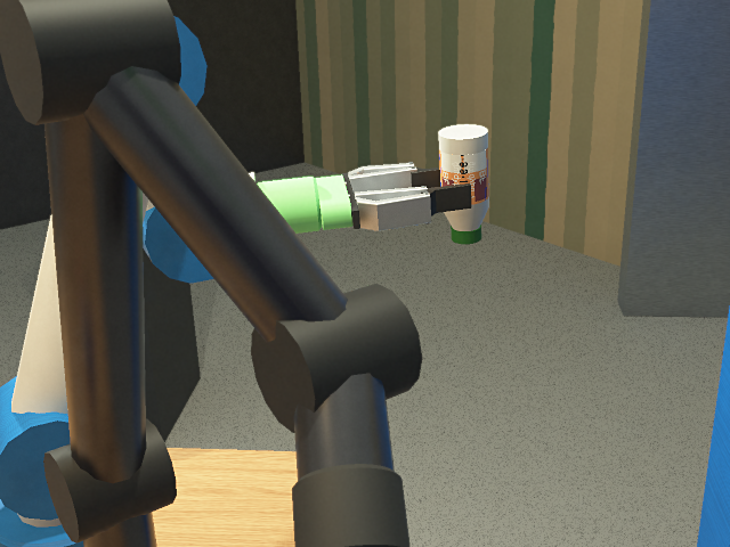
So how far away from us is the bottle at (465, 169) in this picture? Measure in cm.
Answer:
Roughly 82.7 cm
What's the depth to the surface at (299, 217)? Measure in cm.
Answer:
Roughly 82.4 cm
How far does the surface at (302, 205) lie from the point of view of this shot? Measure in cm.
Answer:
Roughly 82.1 cm
